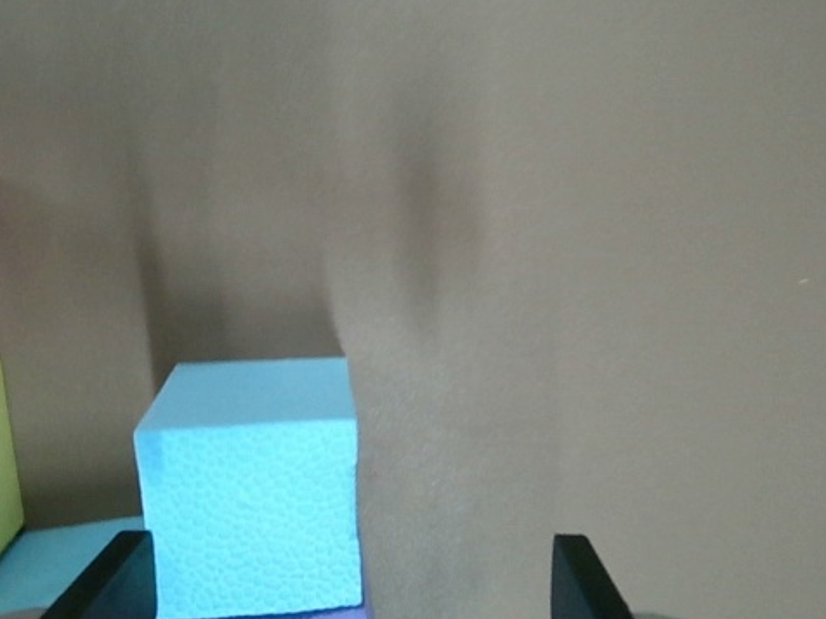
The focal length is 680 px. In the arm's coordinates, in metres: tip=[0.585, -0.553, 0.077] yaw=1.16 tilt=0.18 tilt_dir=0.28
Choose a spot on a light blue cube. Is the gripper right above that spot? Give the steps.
Light blue cube: at (252, 505)
Where the gripper would land: (349, 532)
Offset right in the image ≈ -0.025 m
Offset up in the image ≈ 0.010 m
Image right, in the arm's axes = (cos(yaw), sin(yaw)) = (cos(1.16), sin(1.16)) = (0.399, 0.917)
Image up, in the arm's axes = (-sin(yaw), cos(yaw)) = (-0.917, 0.399)
Move = offset right · image right + offset up · image up = -0.025 · (0.399, 0.917) + 0.010 · (-0.917, 0.399) = (-0.019, -0.019) m
Target = tip + move = (0.585, -0.553) + (-0.019, -0.019) = (0.566, -0.572) m
Distance to move = √((-0.019)² + (-0.019)²) = 0.027 m
Lined up (within 0.02 m)? 0.027 ≥ 0.02, so no
